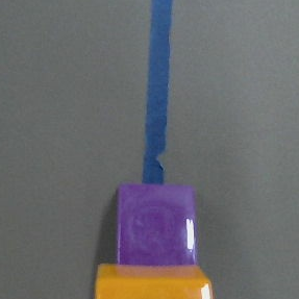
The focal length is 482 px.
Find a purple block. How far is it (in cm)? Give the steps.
Pixel: (157, 222)
Opposite edges: (117, 224), (196, 224)
Size in pixels = 196 - 117 = 79 px
Actual size ~ 3.1 cm
Depth = focal length * actual size / size in pixels = 482 * 3.1 / 79 = 18.9 cm
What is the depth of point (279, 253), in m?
0.22
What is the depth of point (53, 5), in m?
0.23
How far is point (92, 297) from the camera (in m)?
0.22
